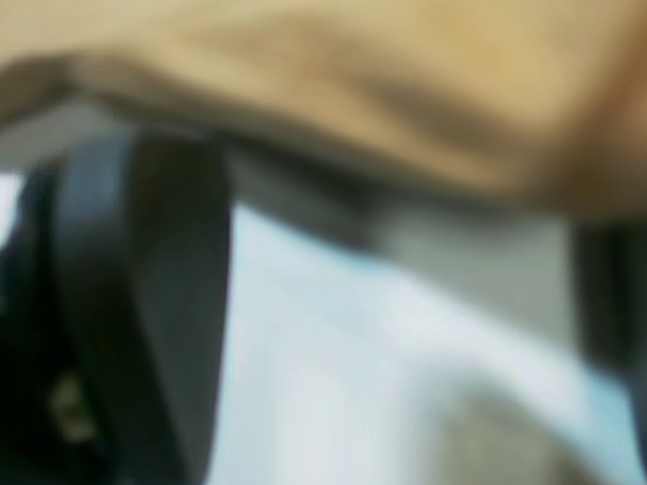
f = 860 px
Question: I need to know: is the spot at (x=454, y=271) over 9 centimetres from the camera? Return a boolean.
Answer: true

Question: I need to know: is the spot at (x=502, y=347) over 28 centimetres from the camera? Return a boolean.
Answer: false

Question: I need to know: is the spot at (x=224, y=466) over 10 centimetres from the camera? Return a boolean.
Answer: true

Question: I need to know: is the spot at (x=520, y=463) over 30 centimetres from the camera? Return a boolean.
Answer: false

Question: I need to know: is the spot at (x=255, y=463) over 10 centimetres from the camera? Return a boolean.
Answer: true

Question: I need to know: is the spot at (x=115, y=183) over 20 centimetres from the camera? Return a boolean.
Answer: false

